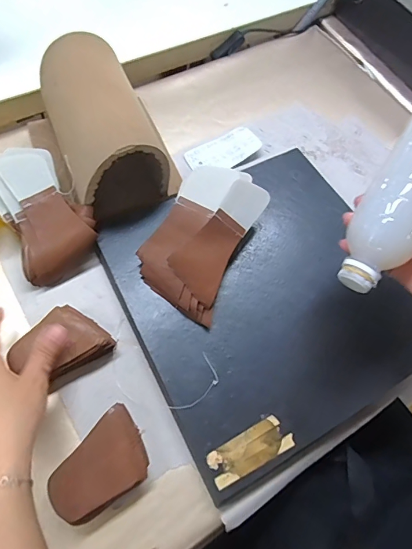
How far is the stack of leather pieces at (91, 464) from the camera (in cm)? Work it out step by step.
Opposite edges: (49, 500), (140, 434)
Real size ≈ 10.2 cm
Size in the image = √((140 − 49)² + (500 − 434)²) = 112 px
Focal length ≈ 400 px
Distance from the camera = focal length × real size / size in the image = 400 × 10.2 / 112 = 36.4 cm
